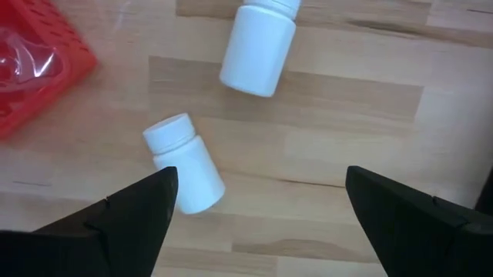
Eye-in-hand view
(1) In the photo, does the red basket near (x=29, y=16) appear to the left of the hand? Yes or no?
Solution: yes
(2) Gripper-frame vertical error to the bottle near (x=263, y=33) in centimetres?
Solution: 6.1 centimeters up
(3) what depth is the red basket at
[centimetres]
Solution: 16.0 centimeters
